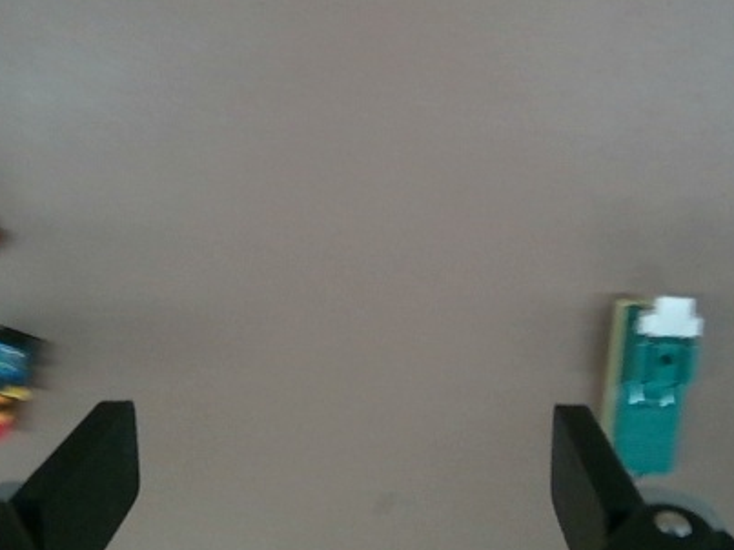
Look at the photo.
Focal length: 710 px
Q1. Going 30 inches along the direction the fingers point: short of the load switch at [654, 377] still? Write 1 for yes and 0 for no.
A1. 0

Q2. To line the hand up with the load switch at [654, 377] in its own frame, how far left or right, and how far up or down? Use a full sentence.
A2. In the end effector's frame, pointing the fingers straight at the load switch at [654, 377] calls for a shift of 19.2 centimeters to the right and 10.3 centimeters down.

